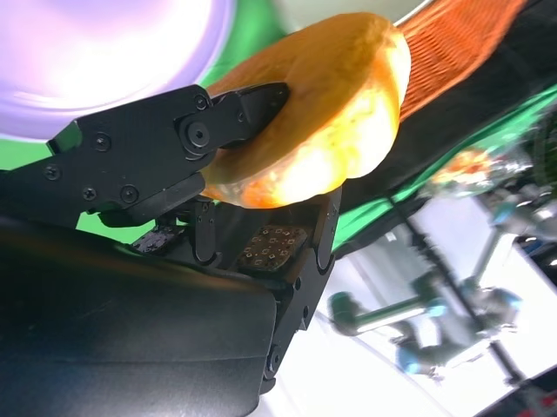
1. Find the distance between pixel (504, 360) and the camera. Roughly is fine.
about 0.74 m
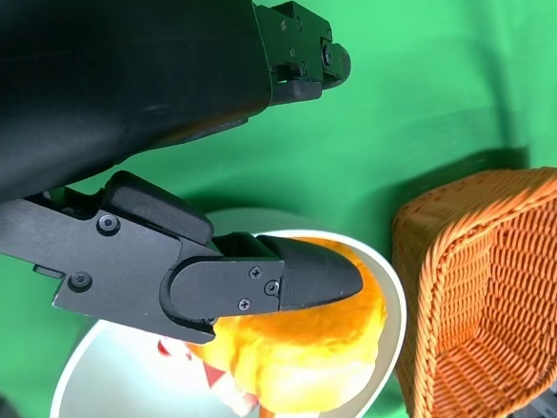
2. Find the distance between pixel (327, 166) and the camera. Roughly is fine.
about 0.28 m
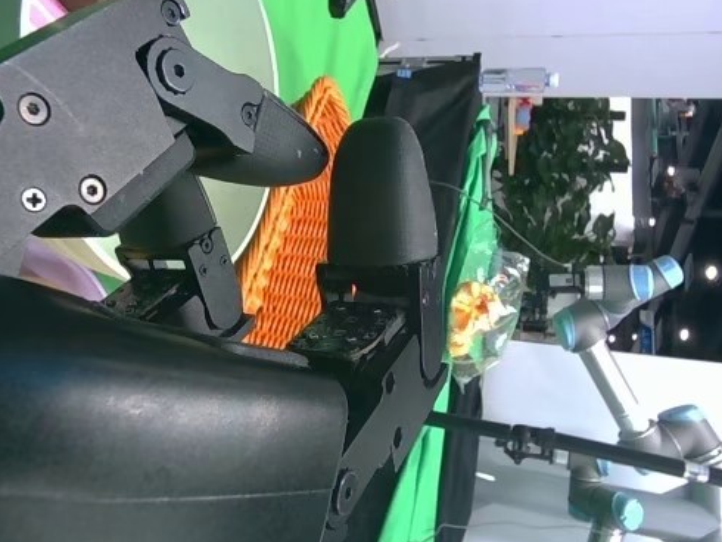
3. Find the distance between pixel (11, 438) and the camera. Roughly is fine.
about 0.06 m
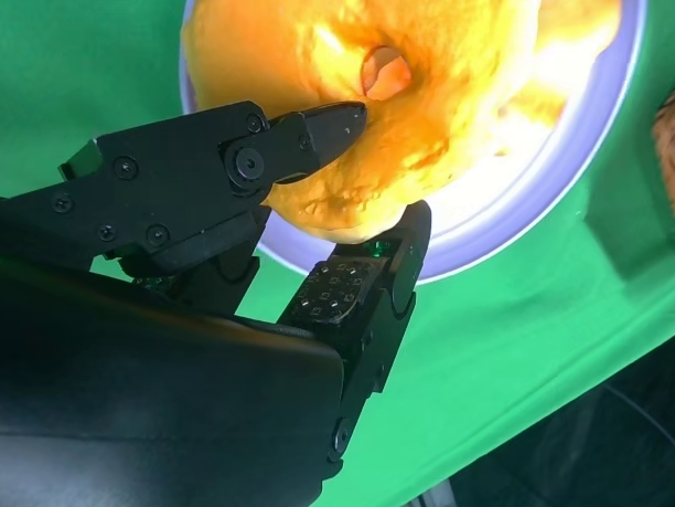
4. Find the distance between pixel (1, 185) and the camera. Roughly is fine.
about 0.18 m
